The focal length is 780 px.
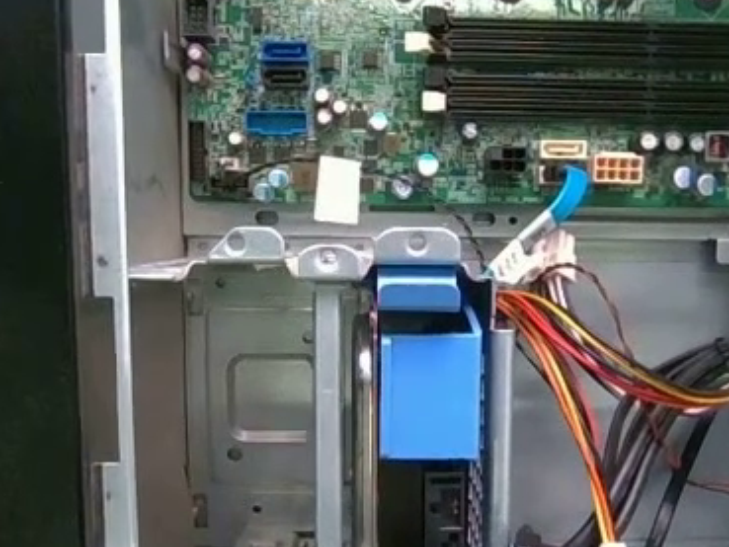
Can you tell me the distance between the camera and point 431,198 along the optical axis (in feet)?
0.990

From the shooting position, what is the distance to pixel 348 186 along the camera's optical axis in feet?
0.831

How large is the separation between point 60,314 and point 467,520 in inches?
3.71

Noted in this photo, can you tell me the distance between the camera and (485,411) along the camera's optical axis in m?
0.172

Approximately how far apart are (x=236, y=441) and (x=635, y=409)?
15.8 centimetres

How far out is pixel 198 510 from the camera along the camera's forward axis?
1.043 ft

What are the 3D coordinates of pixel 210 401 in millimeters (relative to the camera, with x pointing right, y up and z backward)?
(-63, -53, -320)

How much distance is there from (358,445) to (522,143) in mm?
169

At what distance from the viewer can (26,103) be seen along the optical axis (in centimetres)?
14.3

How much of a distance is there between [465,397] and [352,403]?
0.081 ft

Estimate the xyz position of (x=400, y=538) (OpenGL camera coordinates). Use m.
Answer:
(0.008, -0.058, -0.168)

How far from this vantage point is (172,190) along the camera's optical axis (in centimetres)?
28.7

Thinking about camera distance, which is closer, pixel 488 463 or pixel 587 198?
pixel 488 463

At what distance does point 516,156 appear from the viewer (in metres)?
0.295

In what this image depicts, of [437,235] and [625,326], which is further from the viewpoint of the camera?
[625,326]

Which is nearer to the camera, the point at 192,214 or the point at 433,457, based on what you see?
the point at 433,457

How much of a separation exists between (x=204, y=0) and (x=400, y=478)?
20.4cm

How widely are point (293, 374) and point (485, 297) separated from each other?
16.5 cm

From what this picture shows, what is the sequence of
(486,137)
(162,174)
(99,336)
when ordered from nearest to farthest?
1. (99,336)
2. (162,174)
3. (486,137)

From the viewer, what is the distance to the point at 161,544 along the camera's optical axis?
251mm

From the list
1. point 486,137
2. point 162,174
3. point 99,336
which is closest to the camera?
point 99,336

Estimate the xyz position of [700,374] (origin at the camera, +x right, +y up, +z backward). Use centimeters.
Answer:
(11.7, -3.5, -26.4)

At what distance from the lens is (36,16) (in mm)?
143
